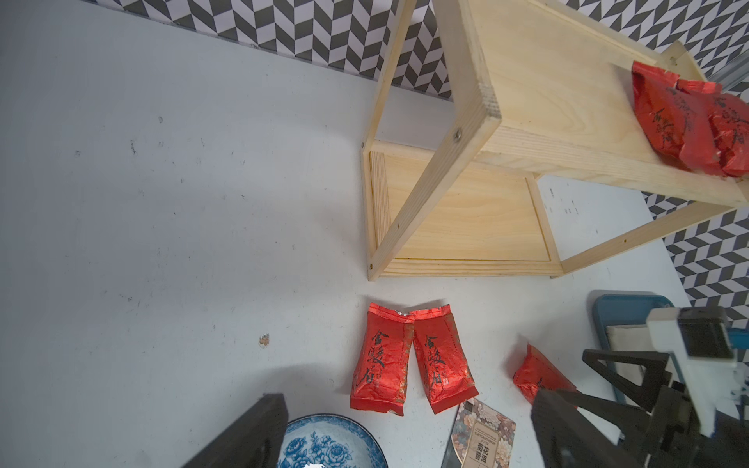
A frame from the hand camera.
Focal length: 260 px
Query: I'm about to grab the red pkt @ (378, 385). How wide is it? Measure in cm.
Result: 5.0 cm
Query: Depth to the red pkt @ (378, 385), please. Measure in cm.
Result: 25.9 cm
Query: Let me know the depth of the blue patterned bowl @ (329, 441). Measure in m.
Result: 0.236 m
